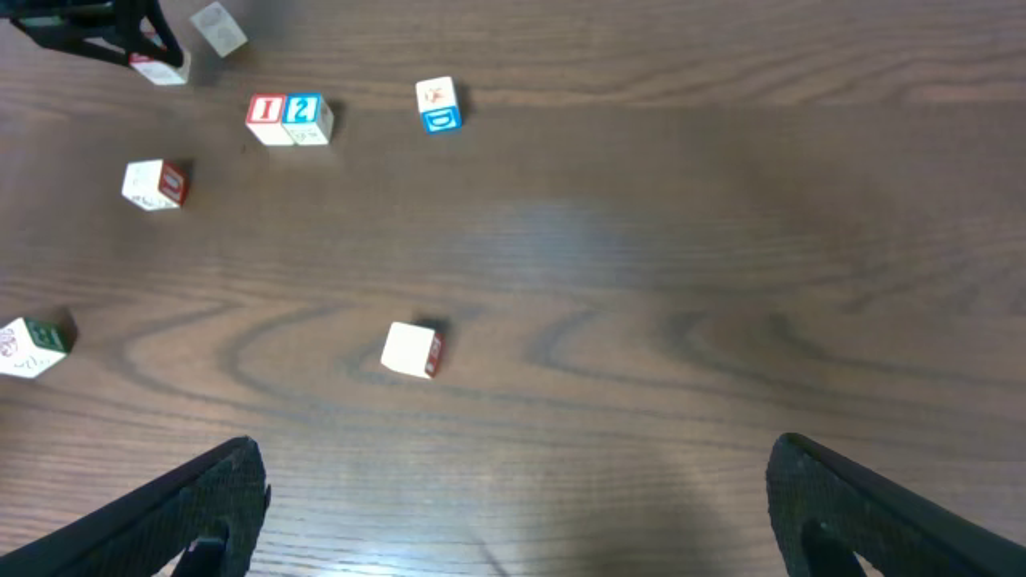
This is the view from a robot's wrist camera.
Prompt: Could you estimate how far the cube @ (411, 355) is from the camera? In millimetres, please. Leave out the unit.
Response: 352

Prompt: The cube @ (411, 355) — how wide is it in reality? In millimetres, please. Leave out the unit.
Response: 37

